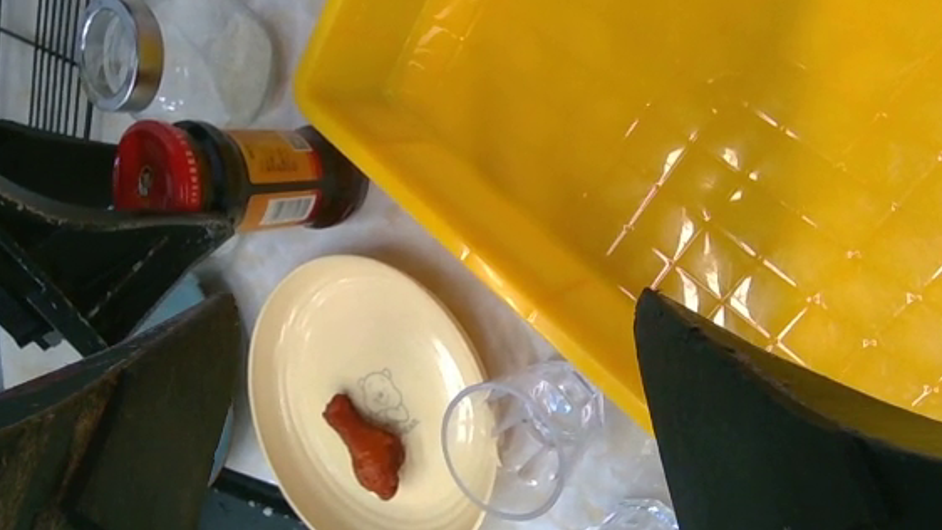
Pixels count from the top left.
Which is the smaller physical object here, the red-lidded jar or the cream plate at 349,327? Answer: the red-lidded jar
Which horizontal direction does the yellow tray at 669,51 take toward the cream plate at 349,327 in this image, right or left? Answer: left
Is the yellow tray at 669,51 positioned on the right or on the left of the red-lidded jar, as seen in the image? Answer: right
